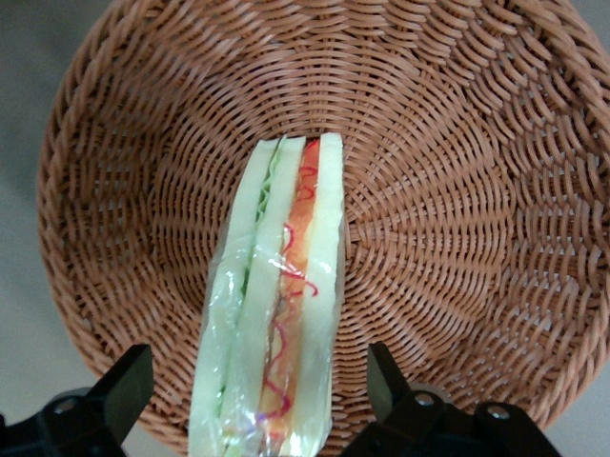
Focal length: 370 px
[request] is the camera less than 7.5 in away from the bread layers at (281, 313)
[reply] yes
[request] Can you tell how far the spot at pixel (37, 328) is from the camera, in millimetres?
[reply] 271 mm
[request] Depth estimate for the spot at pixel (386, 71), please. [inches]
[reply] 7.8 in
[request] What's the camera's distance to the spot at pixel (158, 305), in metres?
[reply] 0.235 m
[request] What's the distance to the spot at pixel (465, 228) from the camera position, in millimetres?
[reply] 207 mm
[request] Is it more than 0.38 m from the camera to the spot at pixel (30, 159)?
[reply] no
